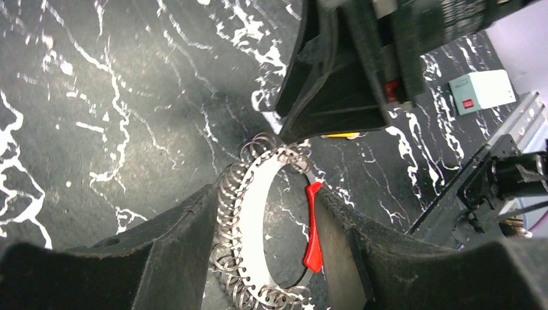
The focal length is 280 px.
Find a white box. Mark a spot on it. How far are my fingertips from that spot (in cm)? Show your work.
Where the fingertips would meet: pixel (264, 191), depth ≈ 14.9 cm
White box: pixel (482, 90), depth ≈ 40.6 cm
Ahead = object depth - fingertip depth = 40.6 - 14.9 = 25.7 cm
Right of the fingertips ≈ 31.6 cm
Down from the fingertips ≈ -11.6 cm
Straight-line distance = sqrt(ahead^2 + right^2 + down^2) = sqrt(25.7^2 + 31.6^2 + (-11.6)^2) = 42.4 cm
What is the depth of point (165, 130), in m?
0.217
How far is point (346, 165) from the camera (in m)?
0.295
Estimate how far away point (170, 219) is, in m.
0.094
